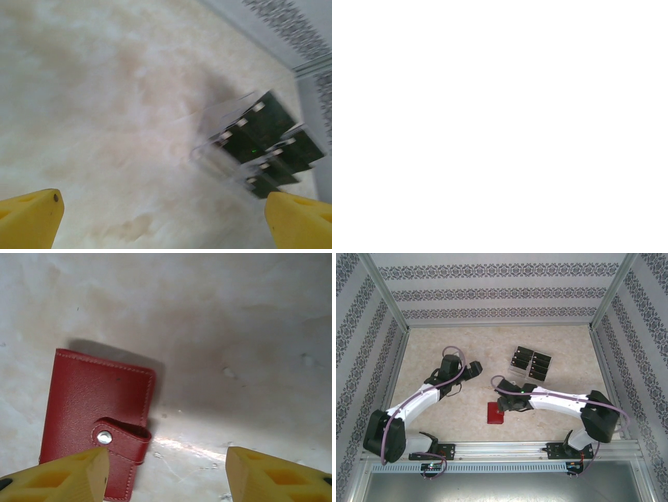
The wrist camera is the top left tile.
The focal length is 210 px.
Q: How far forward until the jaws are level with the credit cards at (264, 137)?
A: Roughly 20 cm ahead of the tips.
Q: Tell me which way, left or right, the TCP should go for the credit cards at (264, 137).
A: The credit cards at (264, 137)? right.
